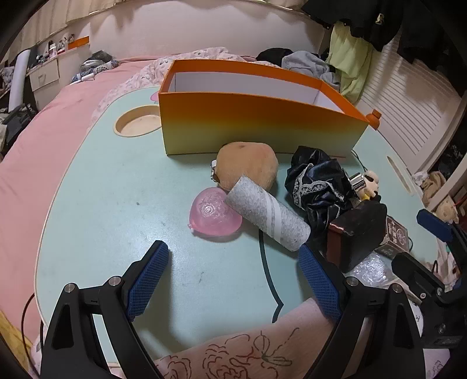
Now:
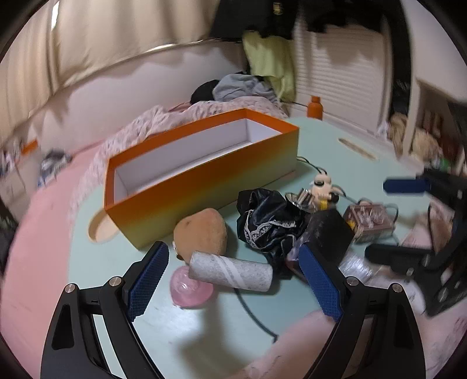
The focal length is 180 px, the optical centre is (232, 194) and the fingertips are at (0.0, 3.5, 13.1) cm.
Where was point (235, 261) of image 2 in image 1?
[280, 204]
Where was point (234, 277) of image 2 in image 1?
[274, 220]
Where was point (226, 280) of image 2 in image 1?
[265, 220]
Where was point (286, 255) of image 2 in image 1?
[330, 222]
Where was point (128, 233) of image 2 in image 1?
[168, 133]
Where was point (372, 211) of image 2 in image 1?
[399, 229]
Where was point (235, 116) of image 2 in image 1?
[309, 82]
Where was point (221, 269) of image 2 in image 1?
[266, 205]
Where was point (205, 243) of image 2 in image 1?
[255, 172]
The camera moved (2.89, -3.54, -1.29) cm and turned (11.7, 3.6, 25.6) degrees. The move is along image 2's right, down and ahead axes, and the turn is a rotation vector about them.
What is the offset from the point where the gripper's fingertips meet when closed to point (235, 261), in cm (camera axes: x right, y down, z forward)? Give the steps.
Match in image 1: (280, 204)
Lens distortion: small
Without the rotation = (280, 204) rotated by (-11.7, -3.6, -25.6) degrees = (277, 220)
Disparity in x = 277 - 235 = 42 px
Pixels from centre = 277 - 232 = 45 px
Depth = (focal length * move right - pixels from centre * move ahead) / disparity = (180 * 2.89 - 45 * (-1.29)) / 42 = (520.2 - (-58.05)) / 42 = 578.25 / 42 = 13.8 cm
Right of the camera ~ 0.3 cm
Down from the camera ~ 5.4 cm
From the fingertips = (right, down, depth) - fingertips = (0.3, 5.4, 13.8) - (0.0, 3.5, 13.1) = (0.3, 1.9, 0.7) cm
Would closing now pinch that exact spot? no
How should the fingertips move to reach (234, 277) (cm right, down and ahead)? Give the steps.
Match in image 1: (274, 220)
Lens distortion: small
Without the rotation = (274, 220) rotated by (-11.7, -3.6, -25.6) degrees = (279, 238)
Disparity in x = 279 - 234 = 45 px
Pixels from centre = 279 - 232 = 47 px
Depth = (focal length * move right - pixels from centre * move ahead) / disparity = (180 * 2.89 - 47 * (-1.29)) / 45 = (520.2 - (-60.63)) / 45 = 580.83 / 45 = 12.9 cm
Right of the camera ~ 0.2 cm
Down from the camera ~ 6.4 cm
From the fingertips = (right, down, depth) - fingertips = (0.2, 6.4, 12.9) - (0.0, 3.5, 13.1) = (0.2, 2.9, -0.2) cm
Would closing now pinch that exact spot? no
